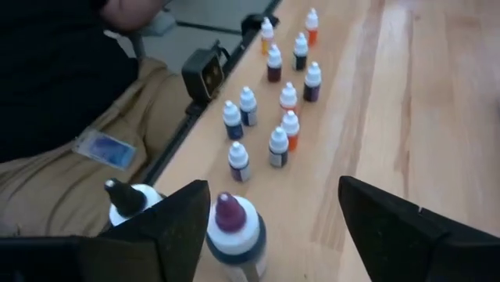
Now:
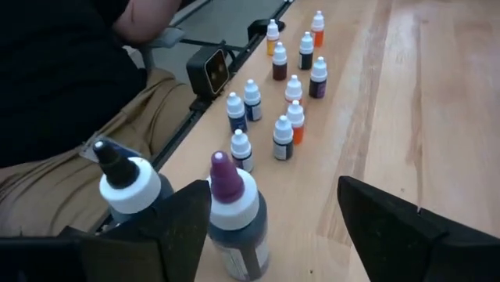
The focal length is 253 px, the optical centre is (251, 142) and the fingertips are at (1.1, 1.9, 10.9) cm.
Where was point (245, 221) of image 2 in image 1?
[247, 247]
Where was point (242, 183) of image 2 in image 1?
[245, 214]
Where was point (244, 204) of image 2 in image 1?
[246, 234]
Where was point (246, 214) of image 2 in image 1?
[248, 242]
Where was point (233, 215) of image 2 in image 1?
[237, 244]
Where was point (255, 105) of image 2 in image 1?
[250, 112]
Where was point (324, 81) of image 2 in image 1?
[318, 86]
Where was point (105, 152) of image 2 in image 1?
[115, 189]
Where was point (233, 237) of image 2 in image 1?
[236, 259]
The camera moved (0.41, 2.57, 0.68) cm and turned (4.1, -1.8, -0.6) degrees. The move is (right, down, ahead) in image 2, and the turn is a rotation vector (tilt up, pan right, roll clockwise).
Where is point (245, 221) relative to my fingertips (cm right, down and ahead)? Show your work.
Match in image 1: (247, 247)
Lens distortion: small
Corrected for the turn = (247, 247) rotated by (-4.1, 1.8, 0.6) degrees = (254, 269)
Parallax in y = 269 - 221 = 48 px
Pixels from centre = 269 - 142 = 127 px
Depth = (focal length · move down - pixels from centre · move ahead) / parallax = (253 · 2.57 - 127 · 0.68) / 48 = (650.21 - 86.36) / 48 = 563.85 / 48 = 11.7 cm
Right of the camera = (x - centre x) · depth / focal length = (245 - 251) · 11.7 / 253 = -0.3 cm
Down from the camera = (y - centre y) · depth / focal length = (221 - 142) · 11.7 / 253 = 3.7 cm
From the fingertips = (right, down, depth) - fingertips = (-0.3, 3.7, 11.7) - (1.1, 1.9, 10.9) = (-1.4, 1.8, 0.8) cm
Between the fingers? no
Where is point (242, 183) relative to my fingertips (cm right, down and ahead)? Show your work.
Match in image 1: (245, 214)
Lens distortion: small
Corrected for the turn = (245, 214) rotated by (-4.1, 1.8, 0.6) degrees = (252, 234)
Parallax in y = 234 - 183 = 51 px
Pixels from centre = 234 - 142 = 92 px
Depth = (focal length · move down - pixels from centre · move ahead) / parallax = (253 · 2.57 - 92 · 0.68) / 51 = (650.21 - 62.56) / 51 = 587.65 / 51 = 11.5 cm
Right of the camera = (x - centre x) · depth / focal length = (242 - 251) · 11.5 / 253 = -0.4 cm
Down from the camera = (y - centre y) · depth / focal length = (183 - 142) · 11.5 / 253 = 1.9 cm
From the fingertips = (right, down, depth) - fingertips = (-0.4, 1.9, 11.5) - (1.1, 1.9, 10.9) = (-1.5, 0.0, 0.6) cm
Between the fingers? maybe
